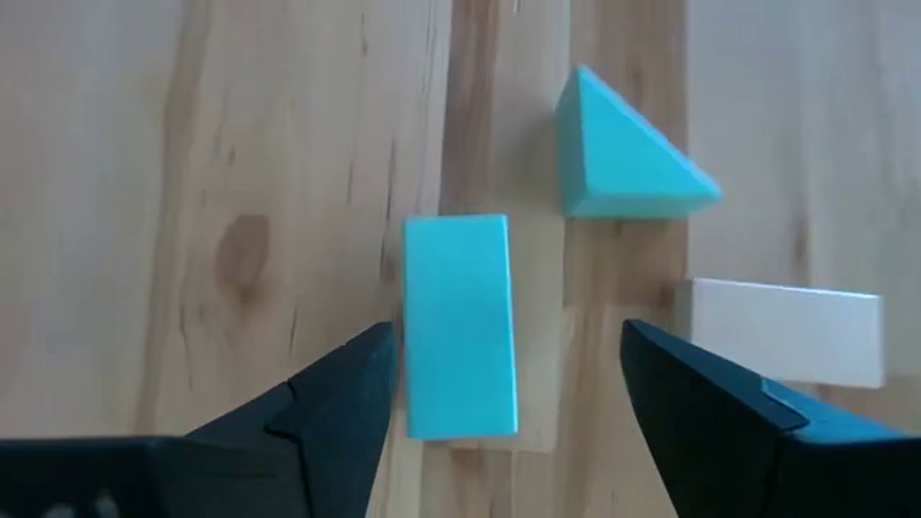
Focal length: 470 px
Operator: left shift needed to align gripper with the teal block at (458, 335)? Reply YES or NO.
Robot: YES
